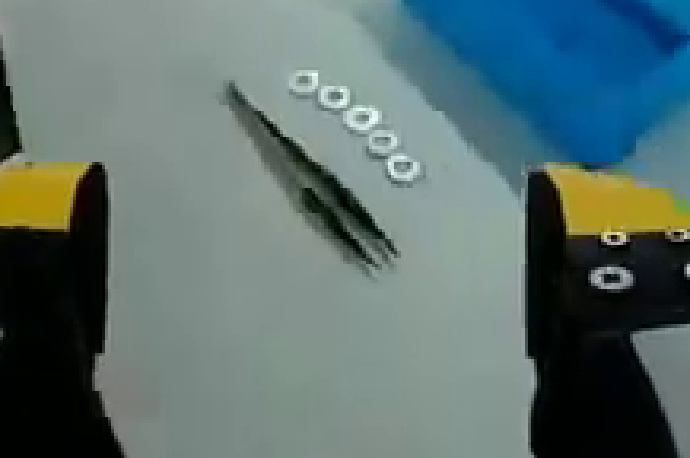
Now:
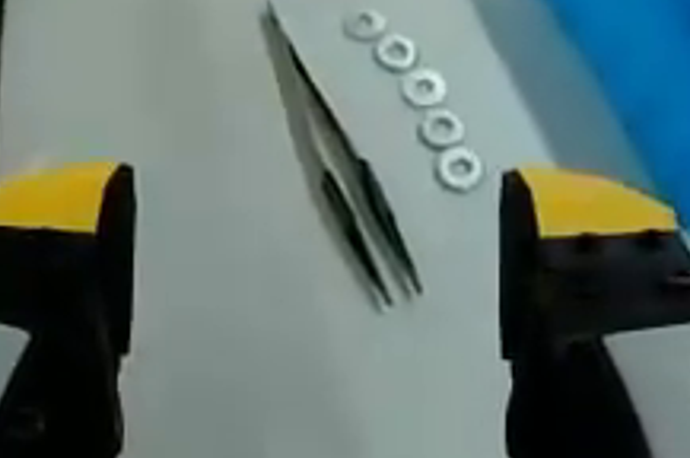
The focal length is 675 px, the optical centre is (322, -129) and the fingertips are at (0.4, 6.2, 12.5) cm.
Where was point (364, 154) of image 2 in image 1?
[331, 172]
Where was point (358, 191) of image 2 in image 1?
[333, 197]
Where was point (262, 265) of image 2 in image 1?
[266, 267]
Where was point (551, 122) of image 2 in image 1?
[465, 123]
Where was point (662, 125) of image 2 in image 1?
[550, 107]
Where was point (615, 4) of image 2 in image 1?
[496, 27]
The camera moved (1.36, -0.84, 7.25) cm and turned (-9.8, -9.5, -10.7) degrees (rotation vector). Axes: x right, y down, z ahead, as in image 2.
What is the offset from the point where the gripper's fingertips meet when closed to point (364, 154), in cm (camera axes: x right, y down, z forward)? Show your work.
Match in image 1: (331, 172)
Lens distortion: too large to triangulate
Depth ~ 20.4 cm
Right of the camera ~ 1.3 cm
Down from the camera ~ 9.1 cm
Offset = (right, down, depth) - fingertips = (1.3, 9.1, 20.4) - (0.4, 6.2, 12.5) = (0.9, 2.9, 7.9) cm
Is that point where the fingertips would close? no
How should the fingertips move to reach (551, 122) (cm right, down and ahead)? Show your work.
Match in image 1: (465, 123)
Lens distortion: noticeable, but triangulation still works here
With the camera's turn undone = (465, 123) rotated by (9.8, 9.5, 10.7) degrees = (537, 38)
Disparity in y = 38 - 122 = -84 px
Pixels from centre = 38 - (-129) = 167 px
Depth = (focal length * move down - pixels from centre * move ahead) / disparity = (675 * (-0.84) - 167 * 7.25) / (-84) = (-567 - 1210.75) / (-84) = -1777.75 / (-84) = 21.2 cm
Right of the camera ~ 7.9 cm
Down from the camera ~ 8.7 cm
Offset = (right, down, depth) - fingertips = (7.9, 8.7, 21.2) - (0.4, 6.2, 12.5) = (7.5, 2.5, 8.7) cm
Is that point where the fingertips would close? no
